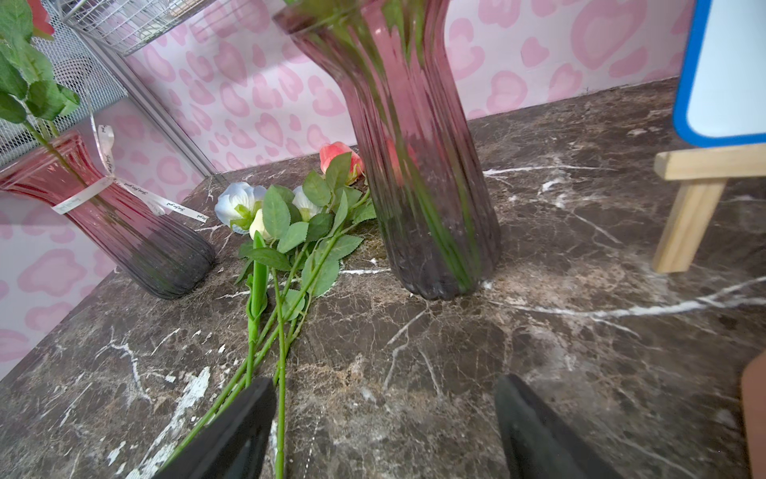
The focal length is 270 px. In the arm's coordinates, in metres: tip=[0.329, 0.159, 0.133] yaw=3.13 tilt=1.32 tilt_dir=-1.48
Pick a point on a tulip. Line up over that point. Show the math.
Tulip: at (331, 150)
Going straight down, the gripper lands at: (449, 468)
Gap right in the image: about -0.101 m
Gap up in the image: about 0.352 m
Image right, in the arm's axes = (cos(yaw), sin(yaw)) = (cos(3.13), sin(3.13)) = (-1.000, 0.012)
Image up, in the arm's axes = (-sin(yaw), cos(yaw)) = (-0.012, -1.000)
Move = gap right * image right + gap up * image up = -0.101 * (-1.000, 0.012) + 0.352 * (-0.012, -1.000) = (0.097, -0.353) m
Goal = tip + move = (0.329, 0.159) + (0.097, -0.353) = (0.426, -0.194) m
Distance to move = sqrt(0.097^2 + (-0.353)^2) = 0.366 m
Lined up before the move (within 0.02 m)? 0.366 >= 0.02, so no
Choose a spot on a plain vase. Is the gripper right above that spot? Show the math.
Plain vase: at (376, 42)
Going straight down, the gripper lands at: (449, 468)
Gap right in the image: about 0.026 m, ignoring height (the point only appears left of the landing spot because of the viewpoint)
Gap up in the image: about 0.118 m
Image right, in the arm's axes = (cos(yaw), sin(yaw)) = (cos(3.13), sin(3.13)) = (-1.000, 0.012)
Image up, in the arm's axes = (-sin(yaw), cos(yaw)) = (-0.012, -1.000)
Move = gap right * image right + gap up * image up = 0.026 * (-1.000, 0.012) + 0.118 * (-0.012, -1.000) = (-0.027, -0.118) m
Goal = tip + move = (0.329, 0.159) + (-0.027, -0.118) = (0.302, 0.041) m
Distance to move = sqrt((-0.027)^2 + (-0.118)^2) = 0.121 m
Lined up (within 0.02 m)? 0.121 >= 0.02, so no
